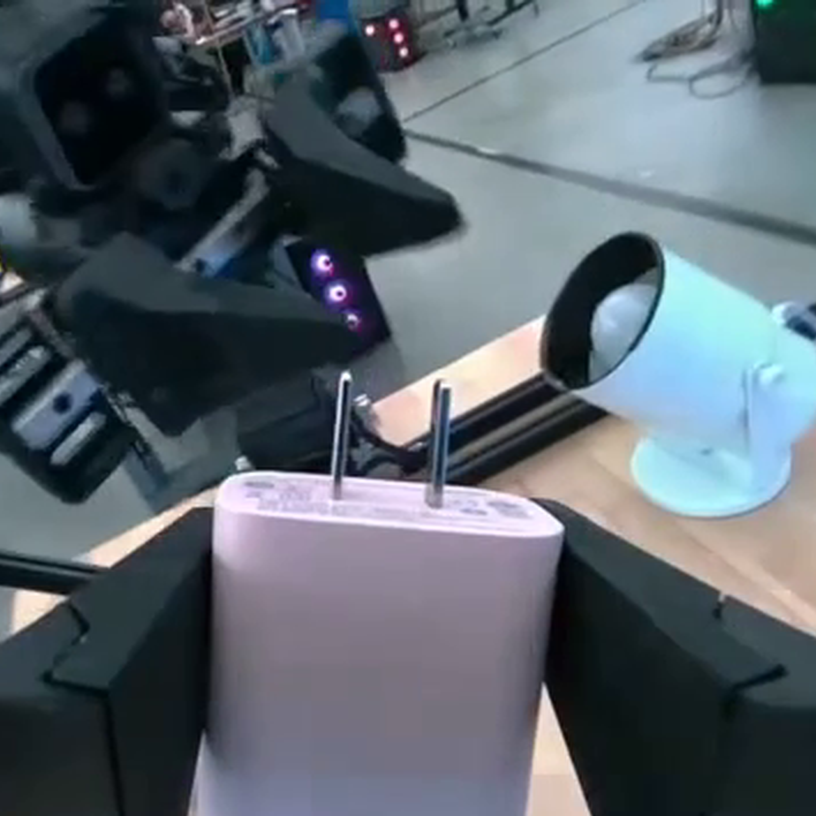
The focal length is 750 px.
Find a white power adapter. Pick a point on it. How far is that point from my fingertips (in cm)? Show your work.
Where the fingertips would meet: at (380, 537), depth ≈ 10.9 cm
White power adapter: at (386, 577), depth ≈ 8.4 cm
Forward = object depth − fingertip depth = 8.4 − 10.9 = -2.5 cm
Right of the fingertips ≈ -0.2 cm
Down from the fingertips ≈ 0.0 cm
Total distance = √(forward² + right² + down²) = √((-2.5)² + (-0.2)² + 0.0²) = 2.5 cm
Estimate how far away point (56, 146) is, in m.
0.223
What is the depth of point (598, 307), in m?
0.495
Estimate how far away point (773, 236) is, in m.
2.307
